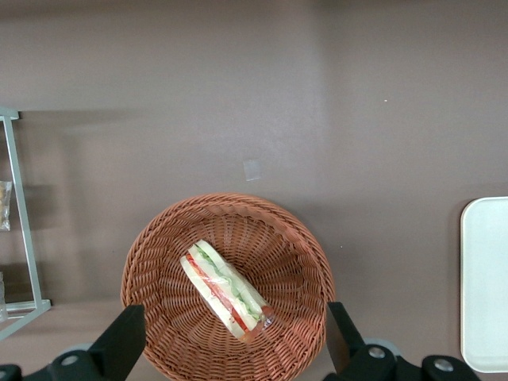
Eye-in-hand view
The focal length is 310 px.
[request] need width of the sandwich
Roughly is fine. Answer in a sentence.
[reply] Side to side, the width of the sandwich is about 5 centimetres.
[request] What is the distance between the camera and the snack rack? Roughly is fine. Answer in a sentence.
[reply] Relative to the camera, the snack rack sits at a depth of 49 centimetres.
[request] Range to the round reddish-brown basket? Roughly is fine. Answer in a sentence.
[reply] From the viewpoint of this photo, the round reddish-brown basket is 43 centimetres away.
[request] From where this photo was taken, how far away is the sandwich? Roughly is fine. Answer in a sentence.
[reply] The camera sees the sandwich at a depth of 38 centimetres.
